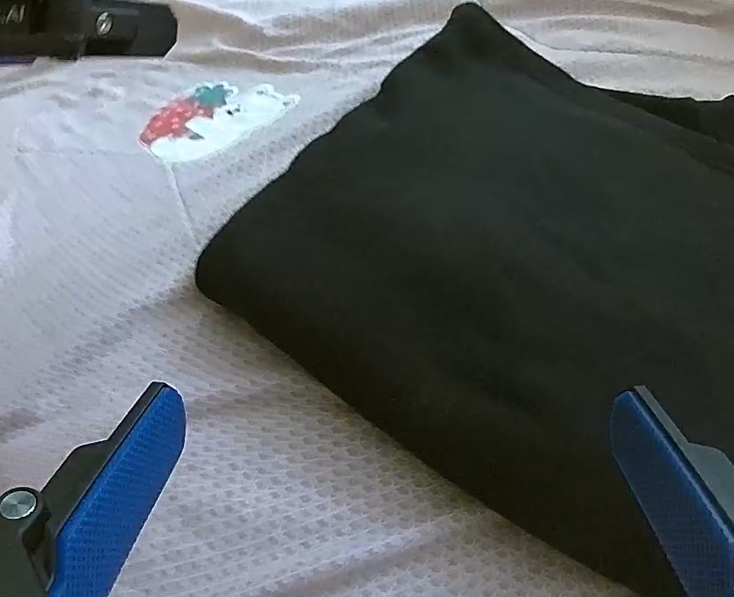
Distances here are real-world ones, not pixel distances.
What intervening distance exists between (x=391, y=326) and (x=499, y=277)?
39 millimetres

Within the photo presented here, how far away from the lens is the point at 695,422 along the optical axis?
143mm

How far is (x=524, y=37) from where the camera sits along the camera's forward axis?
322mm

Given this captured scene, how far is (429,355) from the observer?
0.554 feet

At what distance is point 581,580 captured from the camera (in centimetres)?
13.9

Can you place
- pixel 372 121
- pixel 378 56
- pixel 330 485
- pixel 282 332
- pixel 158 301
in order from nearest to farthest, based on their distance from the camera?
pixel 330 485 < pixel 282 332 < pixel 158 301 < pixel 372 121 < pixel 378 56

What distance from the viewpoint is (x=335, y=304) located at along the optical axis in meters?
0.186

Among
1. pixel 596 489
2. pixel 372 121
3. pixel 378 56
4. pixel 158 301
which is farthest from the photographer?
pixel 378 56

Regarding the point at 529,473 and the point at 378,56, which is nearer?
the point at 529,473

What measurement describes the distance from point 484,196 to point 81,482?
6.73 inches

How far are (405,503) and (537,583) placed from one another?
49 millimetres

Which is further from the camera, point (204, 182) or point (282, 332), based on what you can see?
point (204, 182)

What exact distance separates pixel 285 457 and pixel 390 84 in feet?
0.609

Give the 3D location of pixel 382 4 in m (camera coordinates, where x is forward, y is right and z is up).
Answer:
(0.352, 0.009, 0.213)

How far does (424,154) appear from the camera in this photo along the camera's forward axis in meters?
0.221

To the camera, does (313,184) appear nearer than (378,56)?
Yes

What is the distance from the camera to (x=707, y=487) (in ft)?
0.240

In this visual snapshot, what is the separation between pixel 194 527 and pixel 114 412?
5.5cm

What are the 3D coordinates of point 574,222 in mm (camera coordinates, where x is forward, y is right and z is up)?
(198, 81, 29)

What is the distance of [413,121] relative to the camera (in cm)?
23.8

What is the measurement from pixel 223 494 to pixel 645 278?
16.7cm

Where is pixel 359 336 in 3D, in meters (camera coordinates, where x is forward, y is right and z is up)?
(0.178, -0.003, -0.013)

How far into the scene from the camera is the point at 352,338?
0.178 meters
